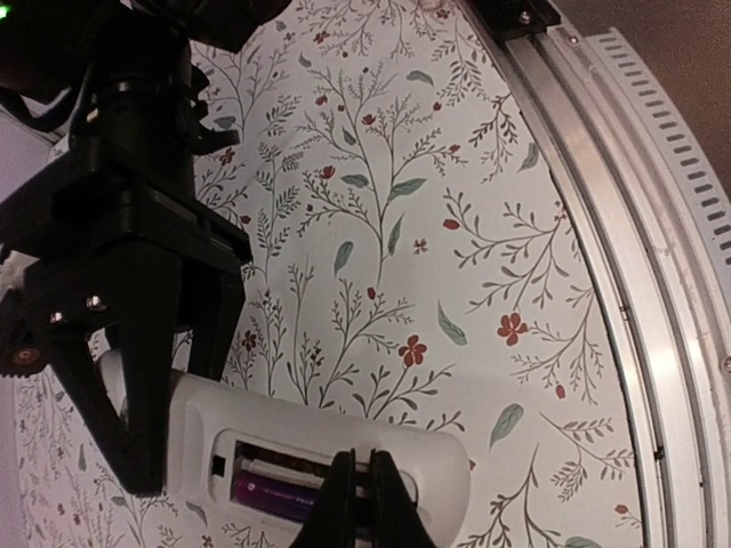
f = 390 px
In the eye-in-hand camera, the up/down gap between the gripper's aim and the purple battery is 0.014 meters down.
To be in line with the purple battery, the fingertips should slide 0.021 meters left.
